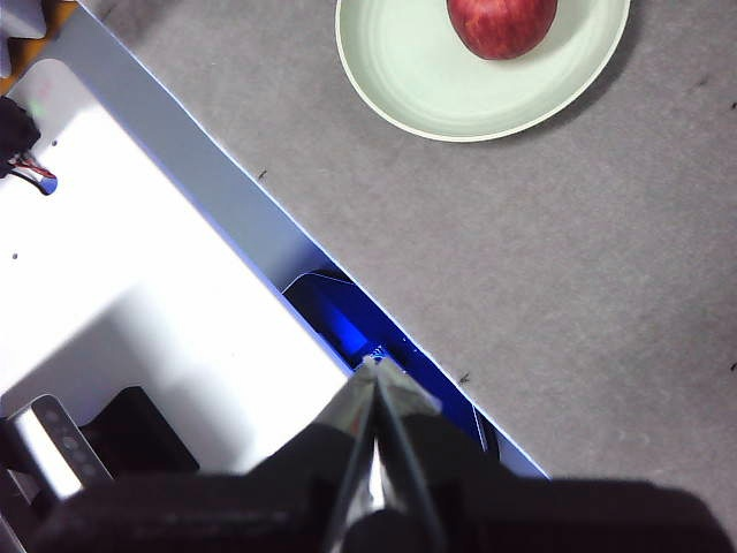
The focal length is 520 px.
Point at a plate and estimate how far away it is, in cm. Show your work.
Location: (408, 63)
Opposite edges: (346, 70), (600, 70)
Span in pixels = 600 - 346 = 254 px
Real span ≈ 17.4 cm
Distance = focal length × real span / span in pixels = 520 × 17.4 / 254 = 35.6 cm
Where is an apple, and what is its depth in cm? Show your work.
Location: (500, 29)
Opposite edges: (455, 29), (547, 29)
Span in pixels = 547 - 455 = 92 px
Real span ≈ 5.8 cm
Distance = focal length × real span / span in pixels = 520 × 5.8 / 92 = 32.8 cm
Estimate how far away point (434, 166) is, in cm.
37.9
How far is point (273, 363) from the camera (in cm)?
38.6
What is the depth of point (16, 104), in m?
0.47
